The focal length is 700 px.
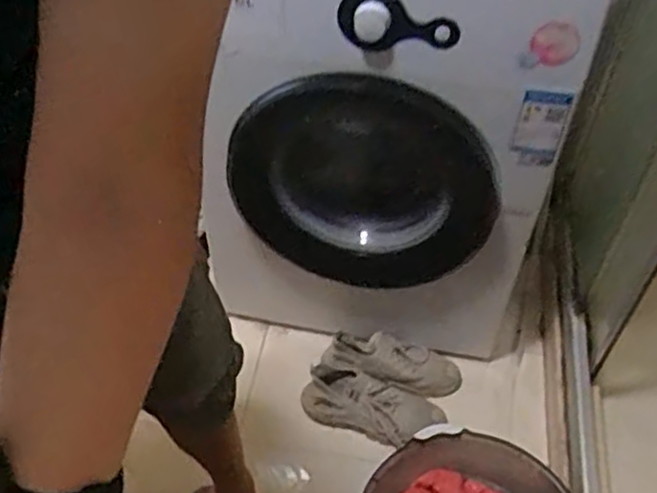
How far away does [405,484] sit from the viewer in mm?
1297

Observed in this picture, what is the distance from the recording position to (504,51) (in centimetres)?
97.3

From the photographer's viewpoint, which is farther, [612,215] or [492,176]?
[612,215]

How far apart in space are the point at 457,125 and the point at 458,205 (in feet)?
0.577

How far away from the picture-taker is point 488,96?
1.006m

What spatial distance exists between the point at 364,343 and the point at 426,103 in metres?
0.584

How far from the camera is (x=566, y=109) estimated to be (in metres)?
1.027

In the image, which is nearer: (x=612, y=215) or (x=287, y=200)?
(x=287, y=200)

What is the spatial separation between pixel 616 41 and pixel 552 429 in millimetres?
833

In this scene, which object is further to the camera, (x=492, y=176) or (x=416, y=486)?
(x=416, y=486)

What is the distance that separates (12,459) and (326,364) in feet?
3.612

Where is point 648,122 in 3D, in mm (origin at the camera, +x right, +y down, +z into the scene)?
(639, -248, 1389)

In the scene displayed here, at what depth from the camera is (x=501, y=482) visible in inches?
47.84

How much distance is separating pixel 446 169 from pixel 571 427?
604mm

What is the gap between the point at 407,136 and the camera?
1.099 m

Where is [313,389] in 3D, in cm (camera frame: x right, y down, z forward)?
(-2.9, 28.0, 136.9)

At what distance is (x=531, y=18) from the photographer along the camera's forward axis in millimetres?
943

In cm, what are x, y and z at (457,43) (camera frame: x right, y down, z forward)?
(18.1, -28.5, 97.9)

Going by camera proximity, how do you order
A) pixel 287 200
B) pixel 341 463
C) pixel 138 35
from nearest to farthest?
pixel 138 35
pixel 287 200
pixel 341 463

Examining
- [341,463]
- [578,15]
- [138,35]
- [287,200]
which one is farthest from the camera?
[341,463]

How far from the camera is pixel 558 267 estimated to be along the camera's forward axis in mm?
1604

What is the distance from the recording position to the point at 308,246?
1276 mm

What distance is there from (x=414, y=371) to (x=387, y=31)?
2.391 ft
